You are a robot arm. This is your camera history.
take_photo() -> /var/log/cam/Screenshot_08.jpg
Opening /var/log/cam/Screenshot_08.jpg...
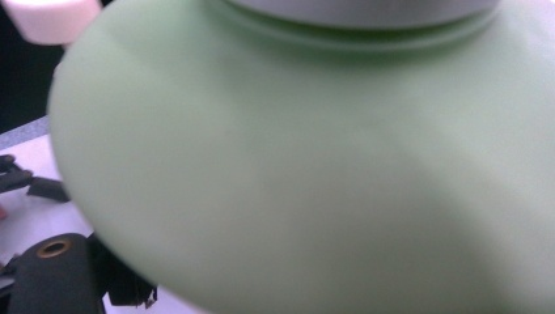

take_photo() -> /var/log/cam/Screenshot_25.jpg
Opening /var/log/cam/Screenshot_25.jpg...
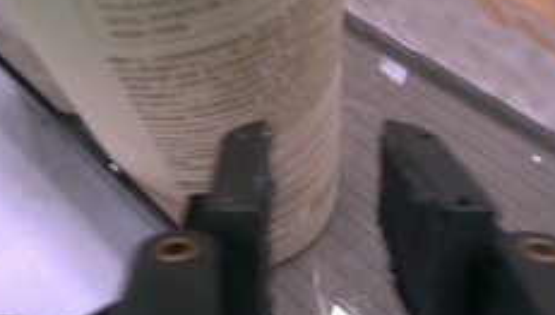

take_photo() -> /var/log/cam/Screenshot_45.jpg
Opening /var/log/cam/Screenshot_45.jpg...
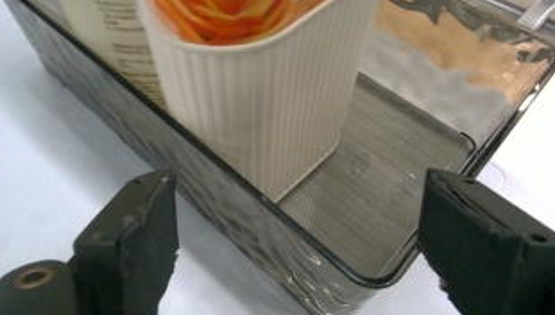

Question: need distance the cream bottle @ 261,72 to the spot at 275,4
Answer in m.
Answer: 0.024

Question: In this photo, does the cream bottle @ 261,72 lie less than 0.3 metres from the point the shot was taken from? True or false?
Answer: True.

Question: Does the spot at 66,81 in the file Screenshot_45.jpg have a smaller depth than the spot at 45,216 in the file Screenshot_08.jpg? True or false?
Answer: True.

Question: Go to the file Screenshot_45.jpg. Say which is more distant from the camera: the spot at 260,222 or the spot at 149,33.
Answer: spot at 260,222

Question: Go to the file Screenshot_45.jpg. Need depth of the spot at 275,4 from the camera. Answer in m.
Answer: 0.104

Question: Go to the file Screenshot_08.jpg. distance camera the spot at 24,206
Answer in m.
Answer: 0.318

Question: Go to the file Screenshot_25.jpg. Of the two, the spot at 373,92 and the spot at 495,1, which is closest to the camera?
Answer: spot at 495,1

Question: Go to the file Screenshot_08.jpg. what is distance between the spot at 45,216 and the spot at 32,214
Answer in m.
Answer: 0.015

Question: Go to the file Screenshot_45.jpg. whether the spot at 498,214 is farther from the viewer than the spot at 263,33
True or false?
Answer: False.

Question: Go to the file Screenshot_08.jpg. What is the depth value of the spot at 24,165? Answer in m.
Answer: 0.355

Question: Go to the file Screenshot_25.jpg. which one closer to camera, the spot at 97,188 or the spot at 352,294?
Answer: spot at 352,294

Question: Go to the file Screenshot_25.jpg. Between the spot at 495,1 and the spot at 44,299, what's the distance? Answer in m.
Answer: 0.217

